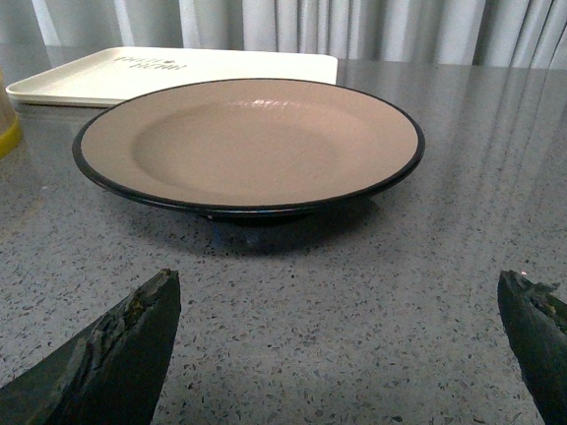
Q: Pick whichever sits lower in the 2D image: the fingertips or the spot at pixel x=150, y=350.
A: The spot at pixel x=150, y=350.
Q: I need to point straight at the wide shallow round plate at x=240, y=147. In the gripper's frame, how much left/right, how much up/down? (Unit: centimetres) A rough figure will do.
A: 5cm left, then 5cm down.
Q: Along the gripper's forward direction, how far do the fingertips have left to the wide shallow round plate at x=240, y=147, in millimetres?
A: 208mm.
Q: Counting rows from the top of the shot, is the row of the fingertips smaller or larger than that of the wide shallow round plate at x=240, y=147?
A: Larger.
